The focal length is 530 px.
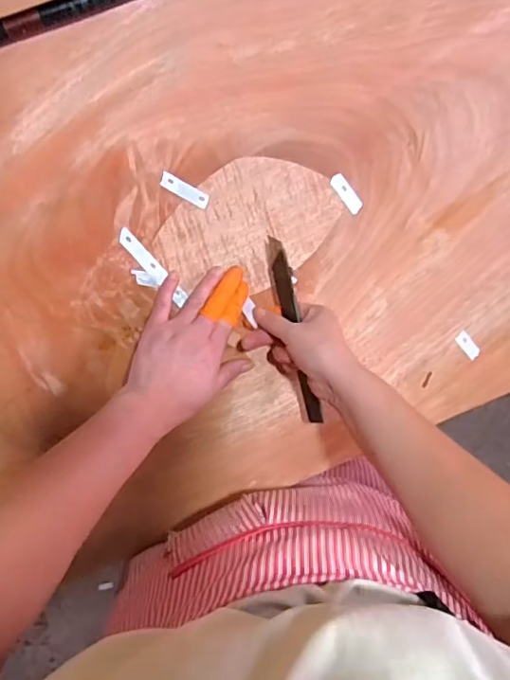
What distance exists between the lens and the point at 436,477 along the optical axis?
375 mm

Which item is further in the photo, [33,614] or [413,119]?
[413,119]

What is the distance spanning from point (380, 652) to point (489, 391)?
41.3 centimetres

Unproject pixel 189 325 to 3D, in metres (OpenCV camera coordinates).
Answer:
(-0.060, -0.013, 0.477)

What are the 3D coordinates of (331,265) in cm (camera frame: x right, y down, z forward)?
(7.6, -7.4, 52.5)

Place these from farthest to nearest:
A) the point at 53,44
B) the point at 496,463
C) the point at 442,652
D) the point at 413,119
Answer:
the point at 496,463
the point at 413,119
the point at 53,44
the point at 442,652

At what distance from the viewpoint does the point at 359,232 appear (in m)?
0.523

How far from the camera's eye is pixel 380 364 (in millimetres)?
547

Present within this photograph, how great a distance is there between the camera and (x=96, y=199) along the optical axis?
0.489 meters

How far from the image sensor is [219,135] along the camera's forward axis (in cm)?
49.4

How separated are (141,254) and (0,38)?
0.215 meters

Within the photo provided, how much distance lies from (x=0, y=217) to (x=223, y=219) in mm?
202

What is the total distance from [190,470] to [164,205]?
260mm

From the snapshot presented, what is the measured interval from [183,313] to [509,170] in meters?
0.363

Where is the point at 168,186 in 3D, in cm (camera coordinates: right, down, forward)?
(-8.1, -14.4, 49.3)

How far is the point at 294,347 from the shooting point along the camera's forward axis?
0.464m

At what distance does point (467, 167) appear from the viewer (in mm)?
532

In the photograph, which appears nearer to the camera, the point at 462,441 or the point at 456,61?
the point at 456,61

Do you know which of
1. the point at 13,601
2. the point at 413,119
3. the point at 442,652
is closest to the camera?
the point at 442,652

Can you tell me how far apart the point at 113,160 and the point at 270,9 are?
0.199 metres

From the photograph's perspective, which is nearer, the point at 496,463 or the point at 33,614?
the point at 33,614

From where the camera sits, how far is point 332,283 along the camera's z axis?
0.527 m

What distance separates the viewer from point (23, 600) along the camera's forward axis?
32.1 cm
